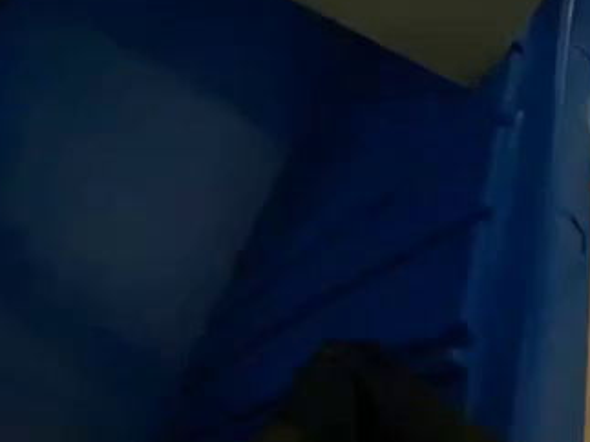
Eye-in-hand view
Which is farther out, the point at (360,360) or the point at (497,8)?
The point at (497,8) is the more distant one.

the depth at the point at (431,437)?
The camera is 66mm from the point at (431,437).

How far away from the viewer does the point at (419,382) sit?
Depth: 83mm.

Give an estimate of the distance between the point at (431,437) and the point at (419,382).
It comes to 17mm.

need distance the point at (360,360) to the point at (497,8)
Roughly 117mm.

